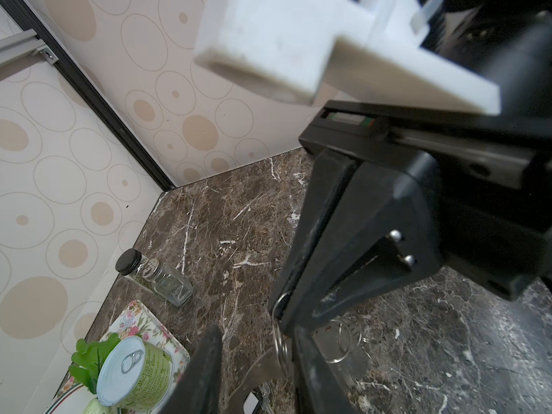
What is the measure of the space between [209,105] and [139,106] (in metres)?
0.20

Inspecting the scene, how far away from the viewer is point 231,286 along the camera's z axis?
0.39 m

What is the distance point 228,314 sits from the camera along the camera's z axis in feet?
1.17

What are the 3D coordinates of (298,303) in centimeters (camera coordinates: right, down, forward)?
(0.9, 4.0, 10.4)

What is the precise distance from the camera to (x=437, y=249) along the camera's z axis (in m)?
0.11

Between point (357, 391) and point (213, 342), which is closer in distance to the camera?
point (213, 342)

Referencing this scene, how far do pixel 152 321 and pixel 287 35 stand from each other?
1.555ft

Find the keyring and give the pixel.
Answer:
[262,364]

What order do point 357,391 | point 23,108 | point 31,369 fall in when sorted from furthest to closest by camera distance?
1. point 23,108
2. point 31,369
3. point 357,391

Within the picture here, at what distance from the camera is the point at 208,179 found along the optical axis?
65.0 cm

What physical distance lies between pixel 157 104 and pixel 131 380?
1.884ft

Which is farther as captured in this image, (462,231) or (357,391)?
(357,391)

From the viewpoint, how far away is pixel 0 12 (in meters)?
0.43

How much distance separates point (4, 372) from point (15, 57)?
0.55 metres

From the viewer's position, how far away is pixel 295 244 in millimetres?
111

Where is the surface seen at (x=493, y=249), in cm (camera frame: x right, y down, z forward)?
(7.9, 1.5, 9.2)

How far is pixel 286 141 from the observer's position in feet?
2.13

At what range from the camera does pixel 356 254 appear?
95 millimetres
